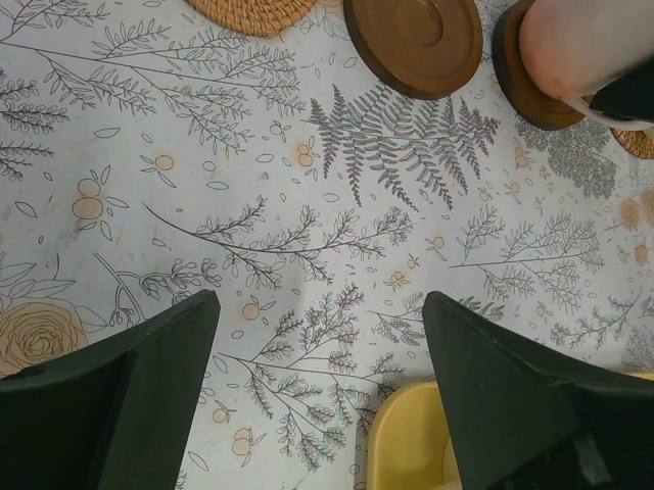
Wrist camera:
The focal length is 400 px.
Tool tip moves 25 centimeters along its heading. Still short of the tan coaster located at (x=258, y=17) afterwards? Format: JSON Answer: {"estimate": false}
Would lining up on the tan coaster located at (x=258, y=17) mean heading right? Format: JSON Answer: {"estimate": false}
